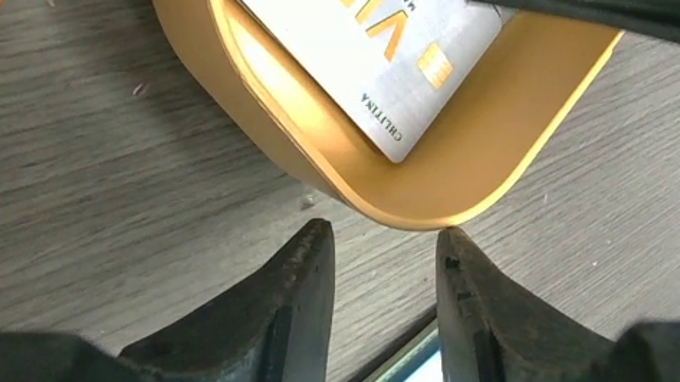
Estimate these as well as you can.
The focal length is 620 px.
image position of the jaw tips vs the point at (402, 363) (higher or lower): Higher.
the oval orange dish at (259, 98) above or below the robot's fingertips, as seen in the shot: Above.
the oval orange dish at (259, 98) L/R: Left.
